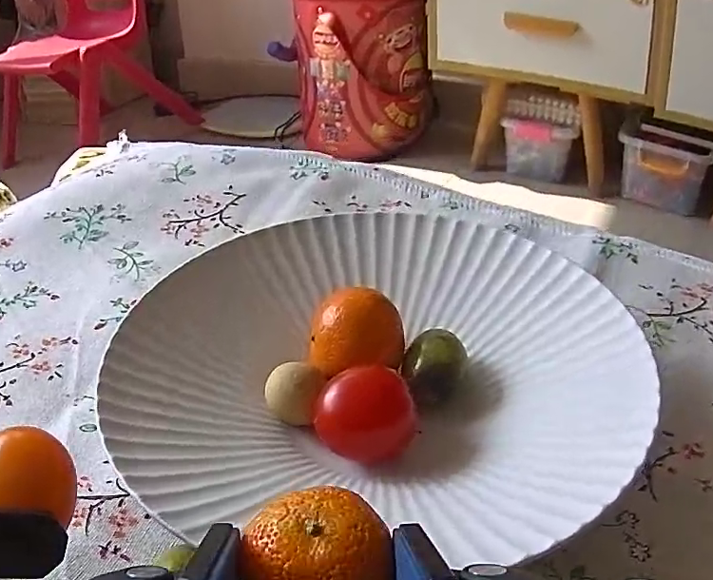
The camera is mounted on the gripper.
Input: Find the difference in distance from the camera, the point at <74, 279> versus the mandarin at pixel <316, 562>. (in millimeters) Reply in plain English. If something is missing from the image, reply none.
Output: My estimate is 252 millimeters.
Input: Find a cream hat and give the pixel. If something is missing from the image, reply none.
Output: none
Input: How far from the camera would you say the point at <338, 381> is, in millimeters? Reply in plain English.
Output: Close to 251 millimeters.
